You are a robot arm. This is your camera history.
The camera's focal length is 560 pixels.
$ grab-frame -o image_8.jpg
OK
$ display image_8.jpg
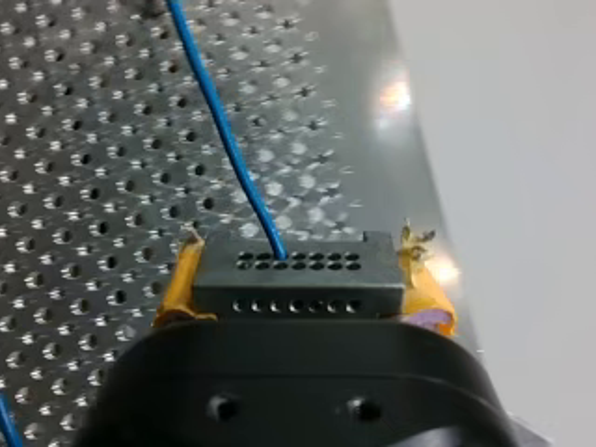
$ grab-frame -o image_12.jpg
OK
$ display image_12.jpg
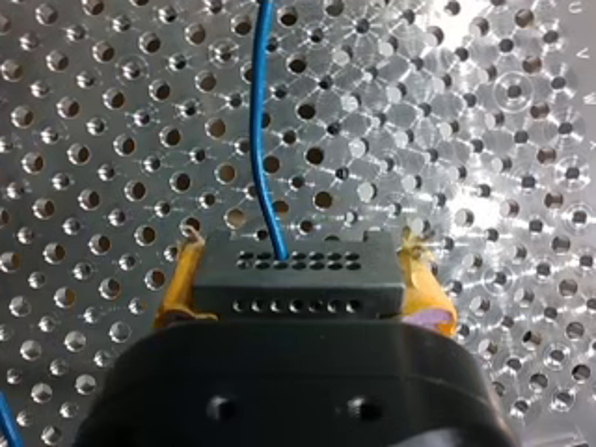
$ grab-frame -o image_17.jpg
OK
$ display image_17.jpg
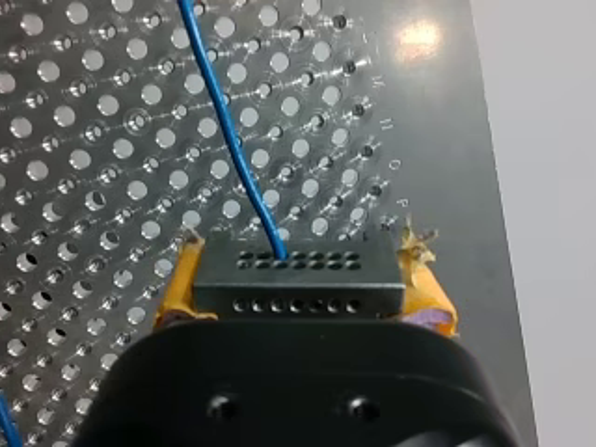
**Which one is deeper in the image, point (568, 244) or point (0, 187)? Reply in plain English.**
Point (568, 244) is the farther one.

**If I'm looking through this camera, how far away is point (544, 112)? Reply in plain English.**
Approximately 11.2 inches.

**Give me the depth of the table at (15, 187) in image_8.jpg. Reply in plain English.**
Its depth is about 12.2 inches.

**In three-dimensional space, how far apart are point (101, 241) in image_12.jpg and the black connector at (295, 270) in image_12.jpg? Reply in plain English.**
Estimated: 6.4 inches.

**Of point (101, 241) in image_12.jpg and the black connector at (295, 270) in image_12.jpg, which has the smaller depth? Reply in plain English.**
That would be the black connector at (295, 270) in image_12.jpg.

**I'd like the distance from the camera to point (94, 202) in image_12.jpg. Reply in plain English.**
9.8 inches or so.

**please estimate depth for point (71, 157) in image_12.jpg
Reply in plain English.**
The depth is 9.7 inches.

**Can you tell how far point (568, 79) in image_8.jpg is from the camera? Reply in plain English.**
That's 13.7 inches.

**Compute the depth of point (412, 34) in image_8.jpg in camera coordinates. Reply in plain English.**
Point (412, 34) in image_8.jpg sits about 13.5 inches away.

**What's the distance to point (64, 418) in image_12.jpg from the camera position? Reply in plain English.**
9.9 inches.

